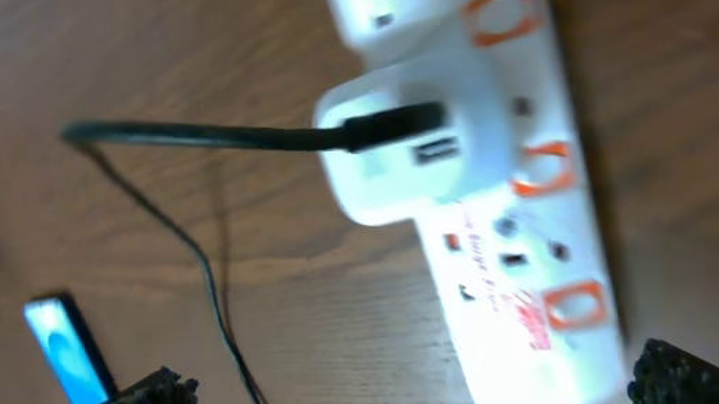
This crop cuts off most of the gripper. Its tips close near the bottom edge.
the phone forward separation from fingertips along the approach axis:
23.6 cm.
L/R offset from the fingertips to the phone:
Left 28.5 cm.
